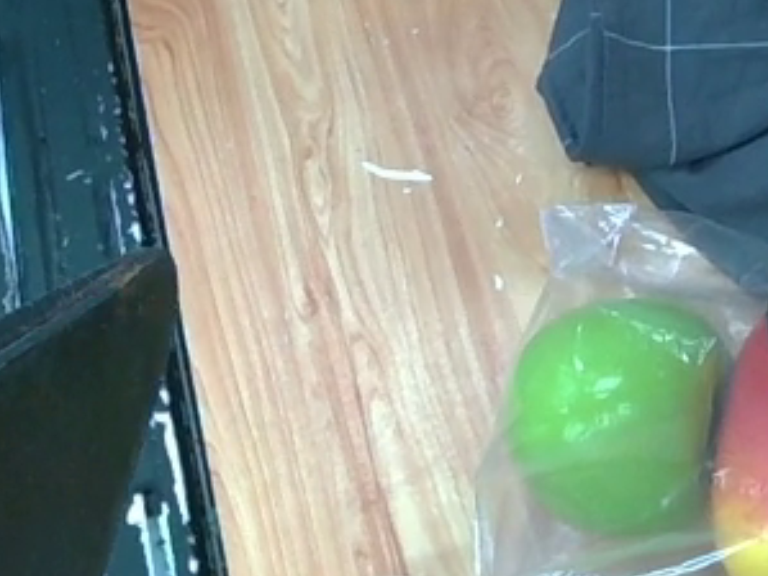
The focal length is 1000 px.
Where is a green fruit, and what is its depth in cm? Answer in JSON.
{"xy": [612, 412], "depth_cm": 30.4}
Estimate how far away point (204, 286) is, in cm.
44.2
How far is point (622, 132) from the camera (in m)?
0.40
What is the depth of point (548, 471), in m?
0.31
